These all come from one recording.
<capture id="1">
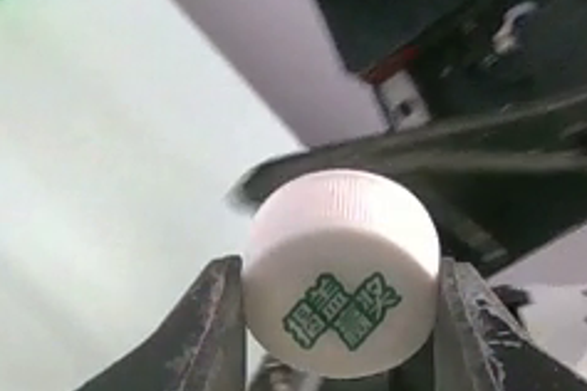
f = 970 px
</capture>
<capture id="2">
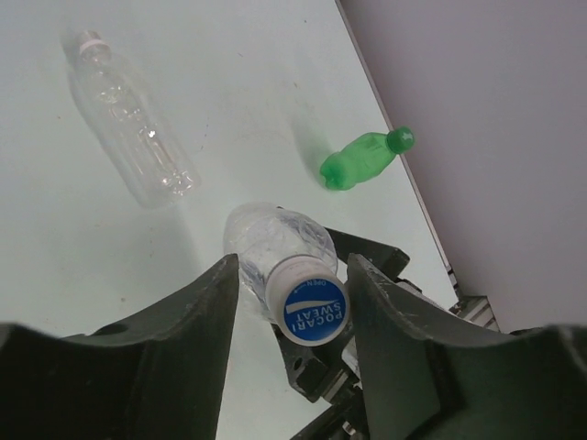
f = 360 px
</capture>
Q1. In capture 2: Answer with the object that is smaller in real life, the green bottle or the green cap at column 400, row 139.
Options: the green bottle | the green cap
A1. the green cap

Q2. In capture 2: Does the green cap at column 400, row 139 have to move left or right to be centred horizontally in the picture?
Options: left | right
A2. left

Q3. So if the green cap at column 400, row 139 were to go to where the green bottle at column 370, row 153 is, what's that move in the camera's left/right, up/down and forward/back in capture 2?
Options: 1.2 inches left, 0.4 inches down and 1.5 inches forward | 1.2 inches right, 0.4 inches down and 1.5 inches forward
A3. 1.2 inches left, 0.4 inches down and 1.5 inches forward

